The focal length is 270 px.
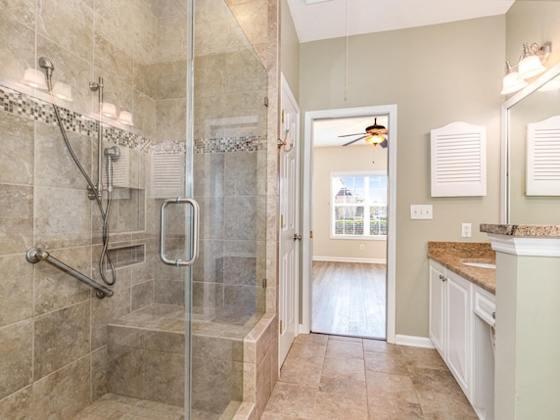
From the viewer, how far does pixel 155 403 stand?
4.61ft

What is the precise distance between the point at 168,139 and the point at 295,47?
160cm

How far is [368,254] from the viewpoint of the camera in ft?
20.6

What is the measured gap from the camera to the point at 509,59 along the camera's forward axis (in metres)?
2.25

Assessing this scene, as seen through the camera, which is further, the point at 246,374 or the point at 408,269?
the point at 408,269

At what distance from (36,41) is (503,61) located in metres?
3.27

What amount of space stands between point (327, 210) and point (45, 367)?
577 centimetres

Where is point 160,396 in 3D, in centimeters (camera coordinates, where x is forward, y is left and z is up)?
(142, 64, -99)

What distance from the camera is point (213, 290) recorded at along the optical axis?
5.89ft

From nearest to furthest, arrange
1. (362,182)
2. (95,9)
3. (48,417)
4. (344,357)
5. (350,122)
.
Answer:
(48,417)
(95,9)
(344,357)
(350,122)
(362,182)

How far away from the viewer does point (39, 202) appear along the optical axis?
1245 mm

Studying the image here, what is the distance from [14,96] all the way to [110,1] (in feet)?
2.90

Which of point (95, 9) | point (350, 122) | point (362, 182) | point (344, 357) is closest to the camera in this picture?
point (95, 9)

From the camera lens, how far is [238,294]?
1.86 metres

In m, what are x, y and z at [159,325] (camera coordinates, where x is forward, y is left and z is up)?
(1.55, 0.70, -0.67)

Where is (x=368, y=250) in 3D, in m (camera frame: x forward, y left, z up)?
(6.28, -2.09, -0.95)

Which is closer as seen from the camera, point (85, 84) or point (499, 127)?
point (85, 84)

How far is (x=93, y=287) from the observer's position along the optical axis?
4.89 ft

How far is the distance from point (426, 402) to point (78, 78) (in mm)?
2790

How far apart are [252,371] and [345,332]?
1489 millimetres

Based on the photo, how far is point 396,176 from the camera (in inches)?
98.6

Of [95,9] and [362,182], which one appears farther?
[362,182]

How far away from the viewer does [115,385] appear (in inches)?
57.1
